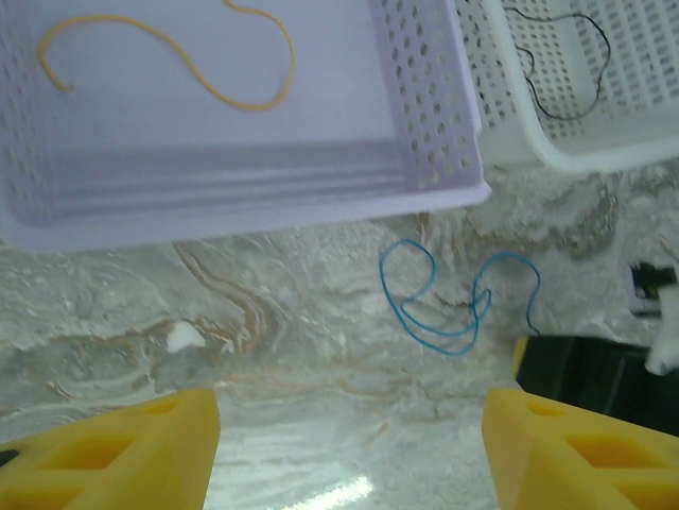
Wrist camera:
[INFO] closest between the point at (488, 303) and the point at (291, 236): the point at (291, 236)
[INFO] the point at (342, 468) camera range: 0.280 meters
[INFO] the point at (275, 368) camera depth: 0.271 meters
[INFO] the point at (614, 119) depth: 0.420 meters
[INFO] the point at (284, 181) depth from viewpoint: 0.289 meters
